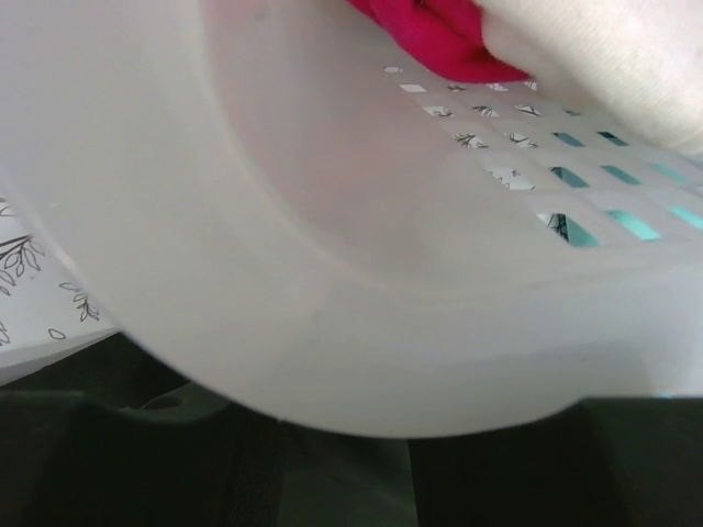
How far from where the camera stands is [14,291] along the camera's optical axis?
0.127 metres

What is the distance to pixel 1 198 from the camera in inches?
4.55

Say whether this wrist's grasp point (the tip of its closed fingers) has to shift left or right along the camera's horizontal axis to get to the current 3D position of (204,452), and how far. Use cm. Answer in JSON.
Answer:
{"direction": "left", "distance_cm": 1.7}

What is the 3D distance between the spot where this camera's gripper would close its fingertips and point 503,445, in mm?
104

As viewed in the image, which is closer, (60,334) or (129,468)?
(129,468)

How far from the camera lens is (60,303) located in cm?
13.1

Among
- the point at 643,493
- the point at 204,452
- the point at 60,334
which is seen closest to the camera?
the point at 643,493

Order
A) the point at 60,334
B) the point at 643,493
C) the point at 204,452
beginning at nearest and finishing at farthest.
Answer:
1. the point at 643,493
2. the point at 204,452
3. the point at 60,334

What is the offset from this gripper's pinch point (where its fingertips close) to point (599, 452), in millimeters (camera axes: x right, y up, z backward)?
(21, 5, 116)

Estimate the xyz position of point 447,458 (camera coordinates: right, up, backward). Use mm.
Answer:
(16, -31, -71)

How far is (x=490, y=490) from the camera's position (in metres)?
0.057

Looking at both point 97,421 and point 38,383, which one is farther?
point 38,383

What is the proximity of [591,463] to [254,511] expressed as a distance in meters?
0.067

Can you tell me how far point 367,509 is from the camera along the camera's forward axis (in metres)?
0.204

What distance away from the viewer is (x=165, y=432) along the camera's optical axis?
4.4cm

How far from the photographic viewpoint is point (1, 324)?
12.9cm

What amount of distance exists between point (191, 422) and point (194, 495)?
1.3cm

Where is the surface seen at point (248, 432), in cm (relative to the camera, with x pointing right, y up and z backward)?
(-1.8, -2.9, -7.6)

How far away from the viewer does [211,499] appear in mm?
63

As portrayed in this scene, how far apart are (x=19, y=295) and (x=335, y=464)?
13.6cm

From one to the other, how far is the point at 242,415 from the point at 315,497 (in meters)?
0.144

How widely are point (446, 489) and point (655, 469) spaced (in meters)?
0.047

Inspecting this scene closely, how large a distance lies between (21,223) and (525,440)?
0.137 meters

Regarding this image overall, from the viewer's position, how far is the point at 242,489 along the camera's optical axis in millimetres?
72

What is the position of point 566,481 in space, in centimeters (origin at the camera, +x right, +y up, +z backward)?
(1.9, -1.9, -3.9)

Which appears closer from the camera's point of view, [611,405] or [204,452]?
[611,405]
